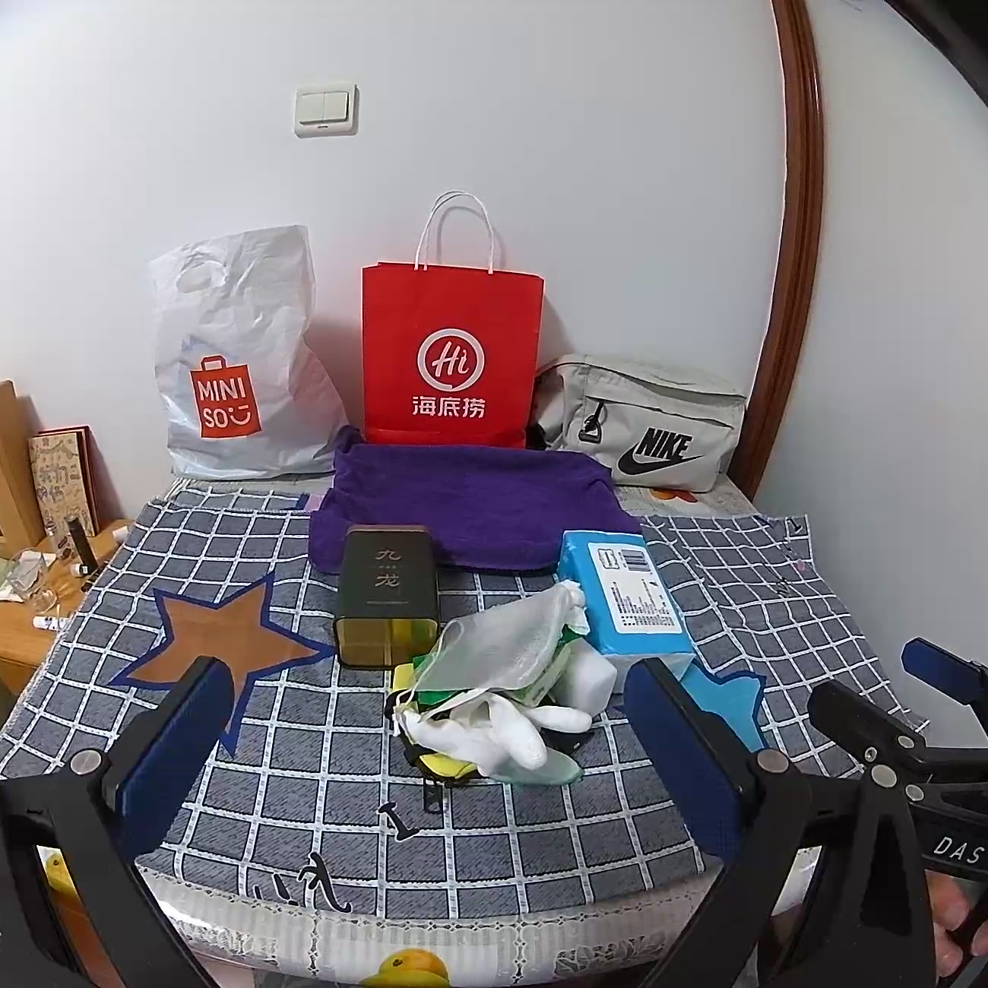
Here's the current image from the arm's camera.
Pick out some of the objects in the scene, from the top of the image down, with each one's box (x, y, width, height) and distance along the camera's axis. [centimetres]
- red paper bag: [363, 192, 180, 256]; 56.5 cm
- white plastic bag: [150, 226, 197, 254]; 49.7 cm
- white nike bag: [535, 354, 211, 138]; 60.0 cm
- purple towel: [309, 427, 330, 145]; 56.4 cm
- blue white tissue pack: [557, 530, 138, 162]; 35.1 cm
- white glove: [398, 691, 194, 93]; 25.8 cm

